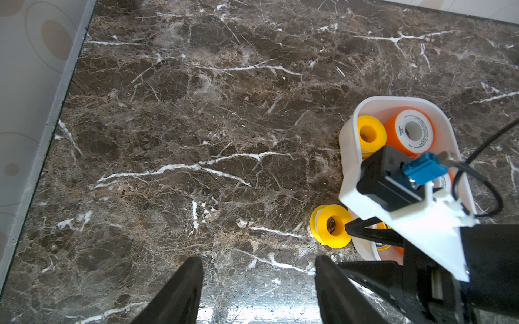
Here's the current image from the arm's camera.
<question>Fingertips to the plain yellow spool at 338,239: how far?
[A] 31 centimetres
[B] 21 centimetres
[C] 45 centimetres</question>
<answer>B</answer>
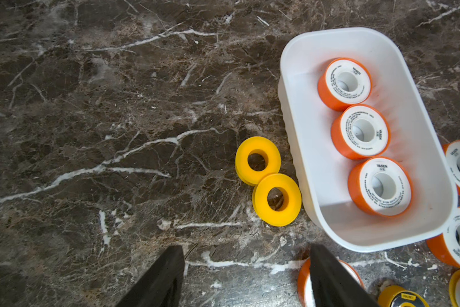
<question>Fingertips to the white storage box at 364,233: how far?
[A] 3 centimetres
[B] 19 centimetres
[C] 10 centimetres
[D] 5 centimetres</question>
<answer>B</answer>
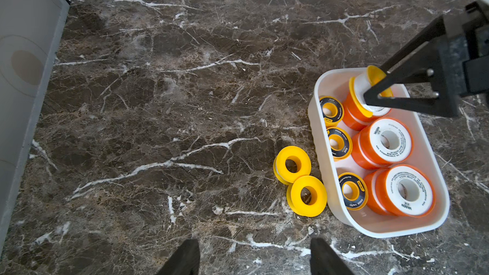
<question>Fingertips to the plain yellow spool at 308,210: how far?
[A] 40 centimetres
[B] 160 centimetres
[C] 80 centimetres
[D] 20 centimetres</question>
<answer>D</answer>
